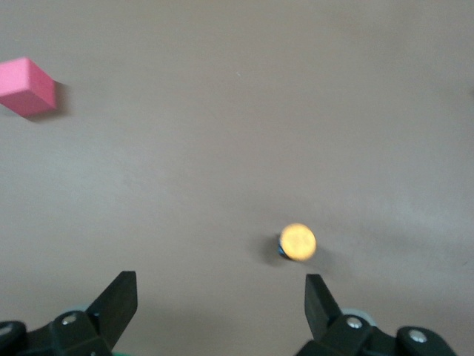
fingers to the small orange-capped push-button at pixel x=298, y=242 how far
roughly 5.8 inches
